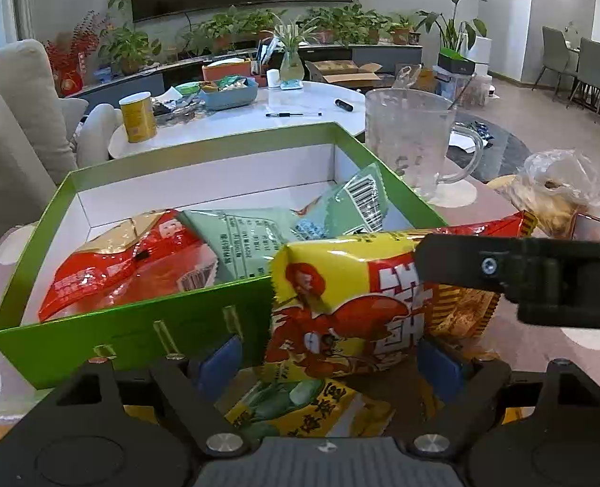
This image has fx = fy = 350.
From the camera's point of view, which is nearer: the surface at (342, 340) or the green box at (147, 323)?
The surface at (342, 340) is nearer.
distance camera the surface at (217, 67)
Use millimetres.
The depth is 1114 mm.
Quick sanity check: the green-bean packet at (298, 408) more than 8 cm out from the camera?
yes
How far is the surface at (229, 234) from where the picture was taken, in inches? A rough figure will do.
Looks like 7 in.
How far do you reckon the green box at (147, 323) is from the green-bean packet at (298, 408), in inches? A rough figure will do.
Just about 3 in.
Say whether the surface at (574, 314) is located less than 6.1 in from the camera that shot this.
yes
